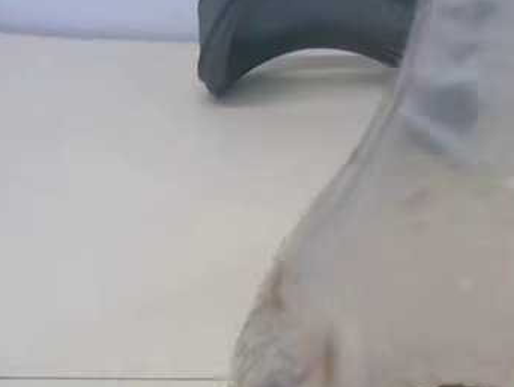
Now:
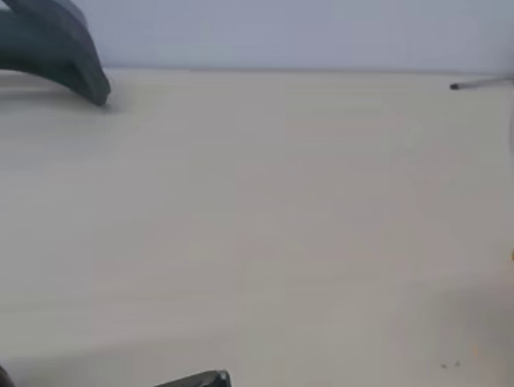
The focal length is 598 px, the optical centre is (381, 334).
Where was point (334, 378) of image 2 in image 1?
out of view
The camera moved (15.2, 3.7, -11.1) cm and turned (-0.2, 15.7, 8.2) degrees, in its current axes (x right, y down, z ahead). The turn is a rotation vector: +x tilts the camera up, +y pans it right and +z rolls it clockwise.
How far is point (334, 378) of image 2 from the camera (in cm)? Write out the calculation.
Match in image 1: out of view, so can't triangulate
Depth ≈ 29.5 cm
